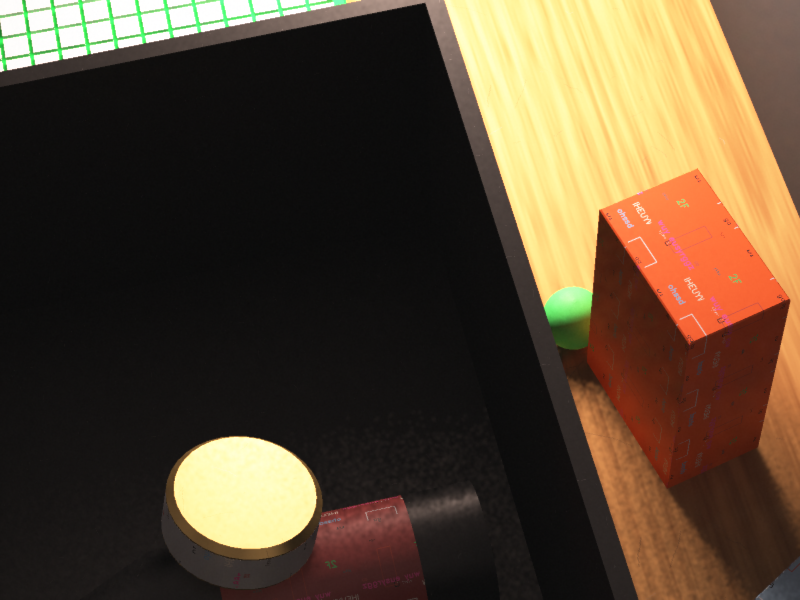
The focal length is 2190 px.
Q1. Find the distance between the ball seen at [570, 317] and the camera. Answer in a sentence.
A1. From the viewpoint of this photo, the ball seen at [570, 317] is 4.4ft away.

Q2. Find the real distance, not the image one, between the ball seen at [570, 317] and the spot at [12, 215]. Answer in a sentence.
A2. The direct distance between the ball seen at [570, 317] and the spot at [12, 215] works out to 1.1ft.

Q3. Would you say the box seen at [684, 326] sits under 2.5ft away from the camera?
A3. No

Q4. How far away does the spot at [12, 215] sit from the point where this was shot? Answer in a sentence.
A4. The picture puts the spot at [12, 215] at a depth of 4.3ft.

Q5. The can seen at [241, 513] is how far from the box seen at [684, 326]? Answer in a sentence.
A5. The vector from the box seen at [684, 326] to the can seen at [241, 513] has a length of 0.8ft.

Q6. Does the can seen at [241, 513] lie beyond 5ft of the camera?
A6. No

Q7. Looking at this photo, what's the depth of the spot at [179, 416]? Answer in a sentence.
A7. By my estimate, the spot at [179, 416] is 4.4ft from the camera.

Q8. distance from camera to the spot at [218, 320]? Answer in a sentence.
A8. By my estimate, the spot at [218, 320] is 4.5ft from the camera.

